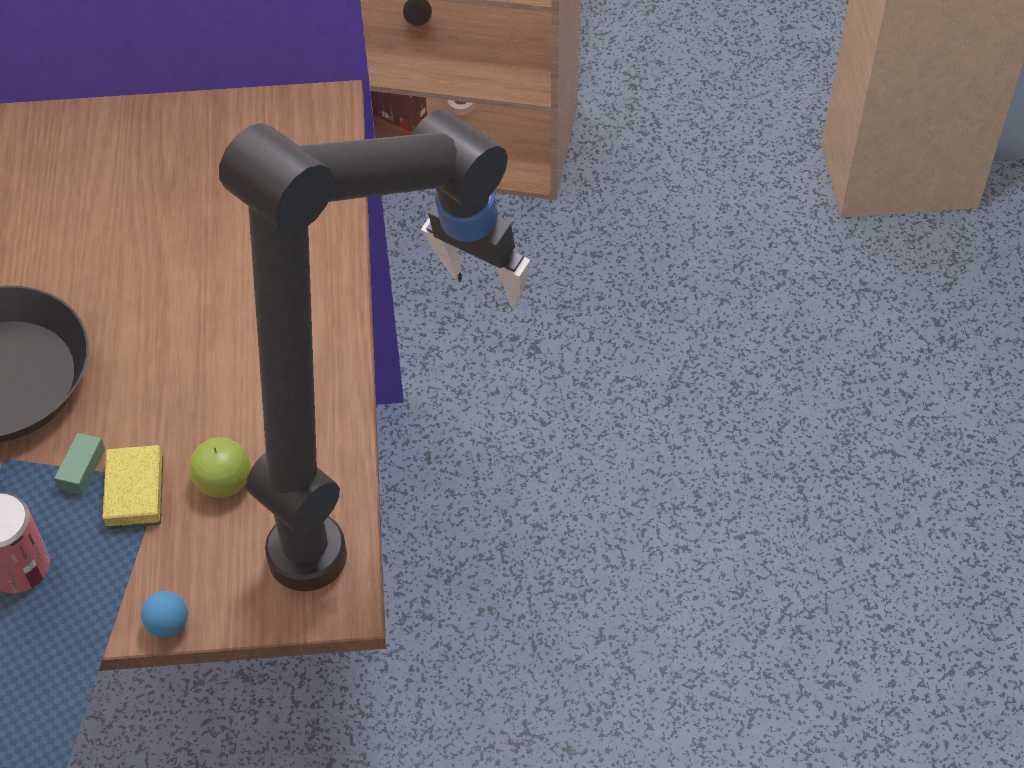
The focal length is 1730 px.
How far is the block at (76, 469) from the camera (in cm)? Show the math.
Physical span ~ 7.6 cm
Edge pixels: (66, 490), (93, 436)
Span in the image = sqrt((93 - 66)**2 + (490 - 436)**2) = 60 px
Depth = focal length * physical span / span in the image = 1730 * 7.6 / 60 = 219.1 cm
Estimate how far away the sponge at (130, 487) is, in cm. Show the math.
Physical span ~ 6.8 cm
Edge pixels: (104, 487), (161, 487)
Span in the image = 161 - 104 = 57 px
Depth = focal length * physical span / span in the image = 1730 * 6.8 / 57 = 206.4 cm
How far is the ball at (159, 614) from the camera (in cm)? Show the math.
Physical span ~ 5.1 cm
Edge pixels: (141, 614), (187, 614)
Span in the image = 187 - 141 = 46 px
Depth = focal length * physical span / span in the image = 1730 * 5.1 / 46 = 191.8 cm
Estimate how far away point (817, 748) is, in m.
2.760
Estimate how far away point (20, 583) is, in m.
2.000
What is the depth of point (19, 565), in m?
1.973
